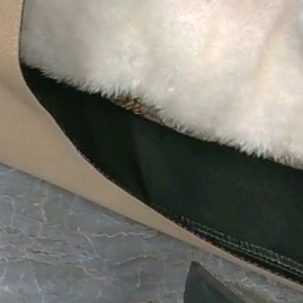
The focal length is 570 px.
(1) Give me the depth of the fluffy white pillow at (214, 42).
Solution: 28.5 centimeters
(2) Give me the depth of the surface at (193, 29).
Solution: 28.4 centimeters
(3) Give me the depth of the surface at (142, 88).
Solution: 30.6 centimeters
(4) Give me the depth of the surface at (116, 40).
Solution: 29.4 centimeters
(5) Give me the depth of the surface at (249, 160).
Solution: 34.6 centimeters
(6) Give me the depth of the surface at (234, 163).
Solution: 34.6 centimeters
